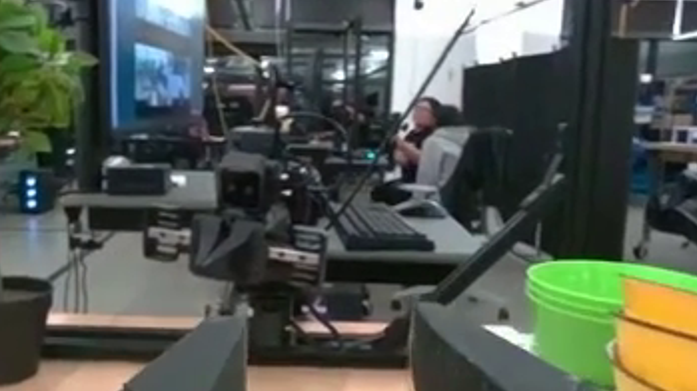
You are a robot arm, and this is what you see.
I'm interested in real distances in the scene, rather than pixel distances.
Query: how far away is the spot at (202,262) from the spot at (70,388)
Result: 0.27 meters
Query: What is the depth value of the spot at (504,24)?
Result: 5.08 meters
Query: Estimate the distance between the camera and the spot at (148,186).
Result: 1.23 meters
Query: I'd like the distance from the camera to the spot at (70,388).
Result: 0.68 meters
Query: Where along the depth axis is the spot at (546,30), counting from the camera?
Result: 4.95 meters
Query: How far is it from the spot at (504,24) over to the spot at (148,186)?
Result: 4.34 meters
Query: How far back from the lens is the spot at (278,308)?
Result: 0.78 meters
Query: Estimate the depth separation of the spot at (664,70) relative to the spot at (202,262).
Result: 5.15 meters
